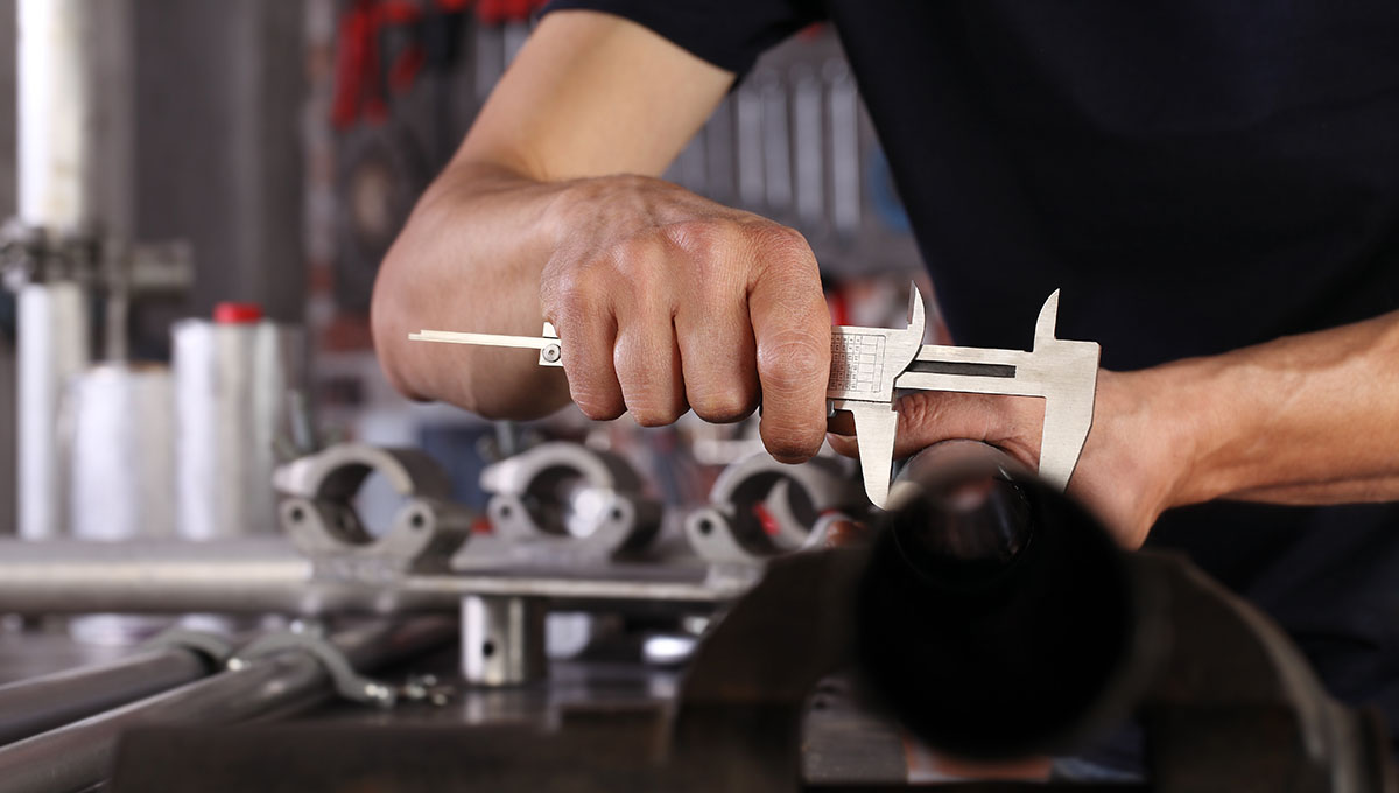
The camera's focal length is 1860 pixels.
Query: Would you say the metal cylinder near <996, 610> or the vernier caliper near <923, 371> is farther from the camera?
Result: the vernier caliper
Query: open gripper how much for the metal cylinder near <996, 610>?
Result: 0.082 m
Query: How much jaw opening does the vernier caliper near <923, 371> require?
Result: 0.080 m
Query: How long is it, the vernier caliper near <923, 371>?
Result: 0.252 m
